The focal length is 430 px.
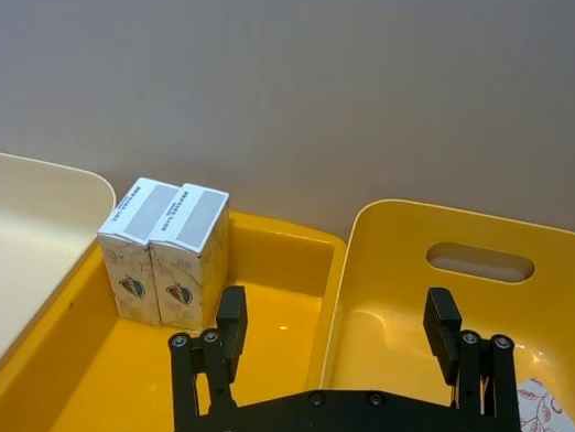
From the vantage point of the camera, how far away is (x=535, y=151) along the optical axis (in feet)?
0.849

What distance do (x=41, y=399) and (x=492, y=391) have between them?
26.7cm

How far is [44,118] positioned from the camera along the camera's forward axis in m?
0.344

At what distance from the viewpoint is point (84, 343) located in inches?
12.20

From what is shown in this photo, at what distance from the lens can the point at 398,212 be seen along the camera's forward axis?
12.00 inches

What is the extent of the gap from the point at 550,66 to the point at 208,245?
228mm

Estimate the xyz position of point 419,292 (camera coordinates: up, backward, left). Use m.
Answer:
(-0.063, -0.349, -0.108)

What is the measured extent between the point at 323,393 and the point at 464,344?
0.052 m

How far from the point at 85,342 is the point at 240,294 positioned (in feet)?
0.672

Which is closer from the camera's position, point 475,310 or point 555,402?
point 555,402

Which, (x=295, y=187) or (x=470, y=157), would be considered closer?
(x=470, y=157)

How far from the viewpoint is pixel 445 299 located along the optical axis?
0.157 m

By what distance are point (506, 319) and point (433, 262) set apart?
0.272 ft

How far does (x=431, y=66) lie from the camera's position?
242 millimetres

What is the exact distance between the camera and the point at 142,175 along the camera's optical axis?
359mm

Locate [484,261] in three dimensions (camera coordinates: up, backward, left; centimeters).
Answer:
(-3.5, -32.1, -14.9)

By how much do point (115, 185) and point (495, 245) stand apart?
309 mm

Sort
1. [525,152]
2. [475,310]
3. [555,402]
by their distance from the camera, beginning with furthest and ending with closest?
[475,310] → [555,402] → [525,152]

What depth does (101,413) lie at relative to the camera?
0.991 feet

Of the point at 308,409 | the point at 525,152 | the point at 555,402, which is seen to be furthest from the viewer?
the point at 555,402

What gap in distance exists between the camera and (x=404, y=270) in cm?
33.8

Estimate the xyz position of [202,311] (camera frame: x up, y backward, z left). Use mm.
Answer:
(-70, -322, 62)

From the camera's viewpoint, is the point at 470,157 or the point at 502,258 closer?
the point at 470,157
